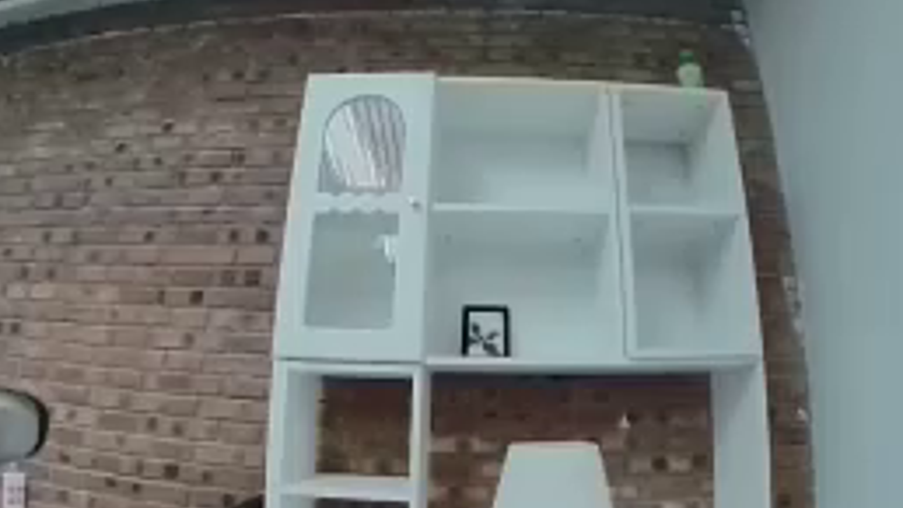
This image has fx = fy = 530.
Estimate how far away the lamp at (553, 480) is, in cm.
83.4
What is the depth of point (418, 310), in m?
1.017
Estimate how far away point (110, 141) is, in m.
1.482
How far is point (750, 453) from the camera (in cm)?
101.5
